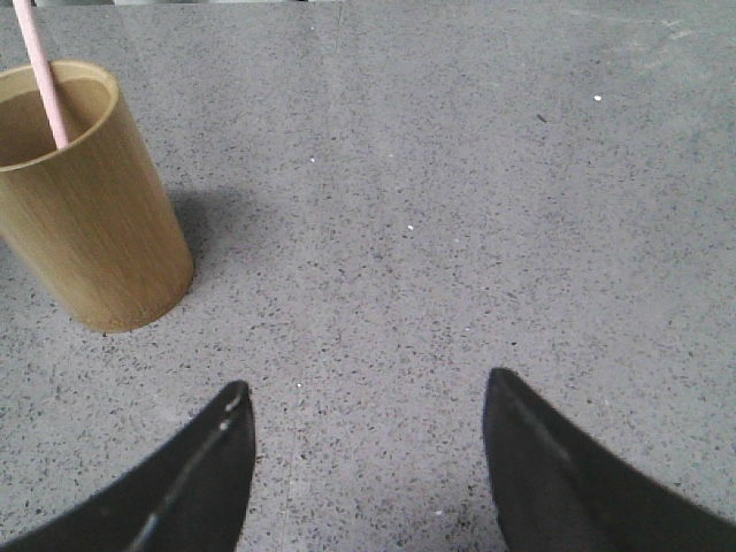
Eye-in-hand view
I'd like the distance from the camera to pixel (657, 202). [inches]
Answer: 15.1 in
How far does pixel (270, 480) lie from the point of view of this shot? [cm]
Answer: 27.8 cm
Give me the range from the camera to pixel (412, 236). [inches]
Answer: 14.7 in
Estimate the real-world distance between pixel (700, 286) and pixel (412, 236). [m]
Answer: 0.174 m
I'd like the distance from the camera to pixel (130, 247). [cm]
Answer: 29.0 cm
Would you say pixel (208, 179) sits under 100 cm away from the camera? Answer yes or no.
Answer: Yes
